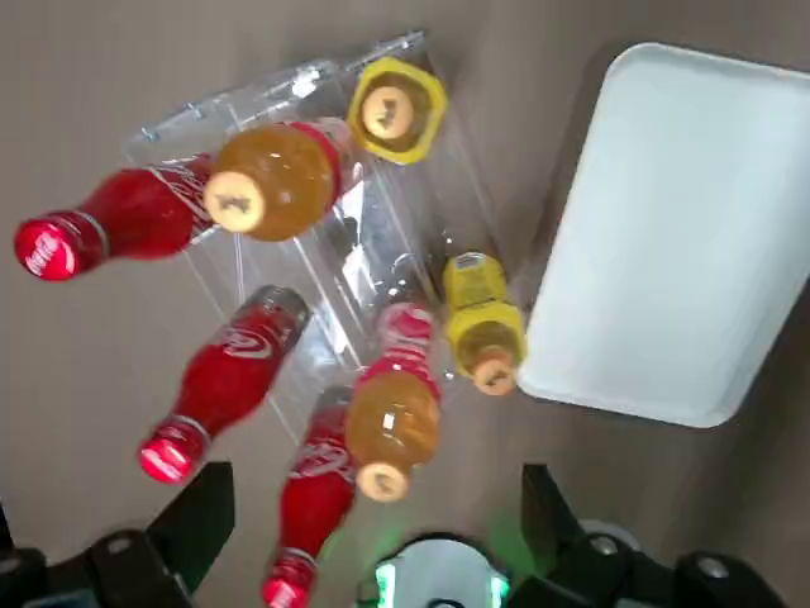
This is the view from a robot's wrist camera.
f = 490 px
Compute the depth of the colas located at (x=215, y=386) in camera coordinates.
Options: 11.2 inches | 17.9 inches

11.2 inches

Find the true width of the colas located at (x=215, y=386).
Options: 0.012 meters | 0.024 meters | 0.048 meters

0.048 meters

